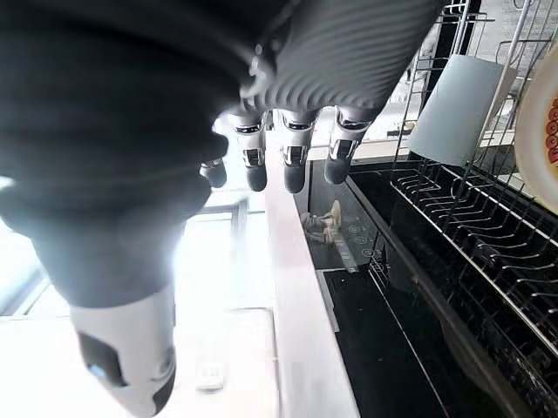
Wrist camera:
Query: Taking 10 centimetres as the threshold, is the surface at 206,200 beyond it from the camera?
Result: No.
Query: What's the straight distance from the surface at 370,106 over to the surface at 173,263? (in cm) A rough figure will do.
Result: 8 centimetres.
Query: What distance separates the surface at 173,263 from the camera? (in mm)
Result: 74 millimetres.
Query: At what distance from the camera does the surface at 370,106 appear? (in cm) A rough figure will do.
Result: 9 centimetres.
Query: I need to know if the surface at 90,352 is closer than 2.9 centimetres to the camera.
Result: No.
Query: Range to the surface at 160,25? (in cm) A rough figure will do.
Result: 4 centimetres.
